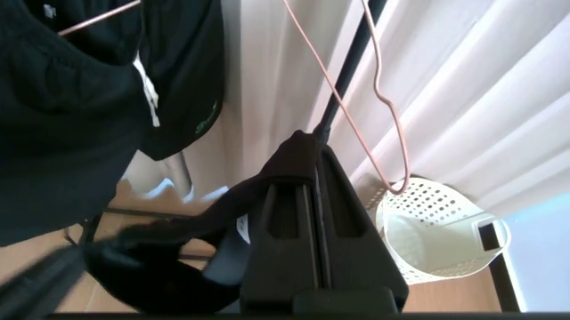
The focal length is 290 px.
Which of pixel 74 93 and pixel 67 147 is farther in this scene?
pixel 67 147

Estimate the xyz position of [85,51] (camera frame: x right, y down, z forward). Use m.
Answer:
(-0.275, -0.148, 0.398)

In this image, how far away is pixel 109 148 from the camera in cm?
51.7

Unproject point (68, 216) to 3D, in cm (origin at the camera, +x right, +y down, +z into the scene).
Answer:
(-40.2, 10.9, 53.4)

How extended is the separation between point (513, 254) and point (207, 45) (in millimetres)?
1446

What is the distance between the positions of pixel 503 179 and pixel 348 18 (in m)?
0.89

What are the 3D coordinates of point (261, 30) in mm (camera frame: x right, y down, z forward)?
(-46, -254, 577)

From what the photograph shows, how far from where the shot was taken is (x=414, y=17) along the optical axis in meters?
0.57

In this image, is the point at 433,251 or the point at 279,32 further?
the point at 433,251

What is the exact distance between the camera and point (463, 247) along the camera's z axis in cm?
113.0

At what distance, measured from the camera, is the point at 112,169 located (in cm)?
55.2

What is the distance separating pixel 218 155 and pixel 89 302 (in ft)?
2.39

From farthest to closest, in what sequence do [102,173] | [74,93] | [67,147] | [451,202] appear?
[451,202]
[102,173]
[67,147]
[74,93]

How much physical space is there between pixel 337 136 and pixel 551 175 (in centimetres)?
72.8

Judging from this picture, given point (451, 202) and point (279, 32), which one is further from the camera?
point (451, 202)

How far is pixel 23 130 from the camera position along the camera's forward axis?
0.38 meters

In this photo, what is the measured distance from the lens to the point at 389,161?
1.02 meters

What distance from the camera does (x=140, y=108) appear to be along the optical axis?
510 millimetres

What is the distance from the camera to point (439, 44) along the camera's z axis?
0.58 metres

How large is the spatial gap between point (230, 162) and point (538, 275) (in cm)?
125.3

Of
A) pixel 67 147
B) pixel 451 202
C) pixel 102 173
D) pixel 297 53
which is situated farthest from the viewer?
pixel 451 202

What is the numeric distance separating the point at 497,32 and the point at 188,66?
589mm

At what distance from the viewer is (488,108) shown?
73.0 cm
